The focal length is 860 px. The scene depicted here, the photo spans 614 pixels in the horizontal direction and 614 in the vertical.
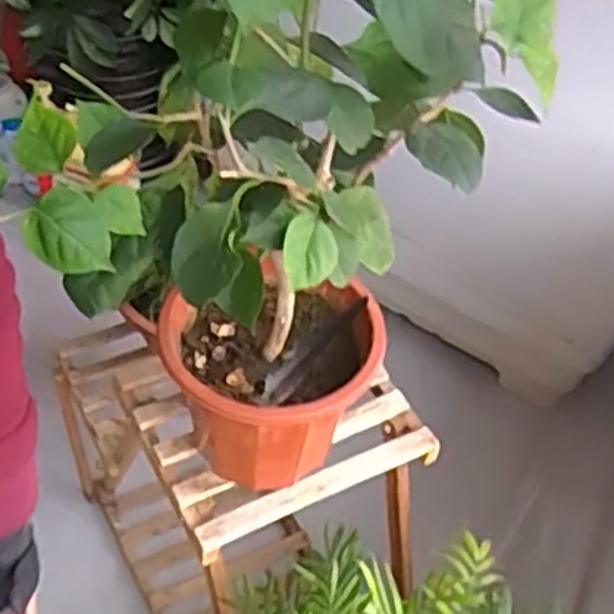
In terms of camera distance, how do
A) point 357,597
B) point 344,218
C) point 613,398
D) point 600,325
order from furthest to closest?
point 613,398 > point 600,325 > point 357,597 > point 344,218

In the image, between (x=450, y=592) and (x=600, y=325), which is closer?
(x=450, y=592)

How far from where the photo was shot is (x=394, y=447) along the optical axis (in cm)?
82.4

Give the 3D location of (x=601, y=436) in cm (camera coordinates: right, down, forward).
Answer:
(54.3, 24.1, 160.4)

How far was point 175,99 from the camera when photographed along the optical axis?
23.07 inches

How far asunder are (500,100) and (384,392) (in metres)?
0.347

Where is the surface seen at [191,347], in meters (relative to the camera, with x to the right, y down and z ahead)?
(-0.101, 0.035, 0.744)

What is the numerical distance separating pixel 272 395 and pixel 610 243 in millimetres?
716

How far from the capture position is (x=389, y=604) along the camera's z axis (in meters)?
0.738

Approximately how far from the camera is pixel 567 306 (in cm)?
129.6

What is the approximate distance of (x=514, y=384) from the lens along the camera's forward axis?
4.874 ft

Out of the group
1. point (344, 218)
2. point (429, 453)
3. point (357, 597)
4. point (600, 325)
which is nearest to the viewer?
point (344, 218)

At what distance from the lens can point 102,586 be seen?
1.256 metres

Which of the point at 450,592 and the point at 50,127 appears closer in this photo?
the point at 50,127

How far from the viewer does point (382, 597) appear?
735 mm

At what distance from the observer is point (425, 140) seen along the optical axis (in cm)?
57.9

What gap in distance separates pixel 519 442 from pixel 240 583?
97.0cm

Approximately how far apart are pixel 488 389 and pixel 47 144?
1.210m

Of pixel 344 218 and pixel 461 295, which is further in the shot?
pixel 461 295

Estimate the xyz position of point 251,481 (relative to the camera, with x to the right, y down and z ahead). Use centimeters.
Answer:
(-4.9, 15.2, 74.6)

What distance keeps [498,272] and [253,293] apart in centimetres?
79.9

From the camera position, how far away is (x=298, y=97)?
509 millimetres

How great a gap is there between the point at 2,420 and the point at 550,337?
107.9 centimetres
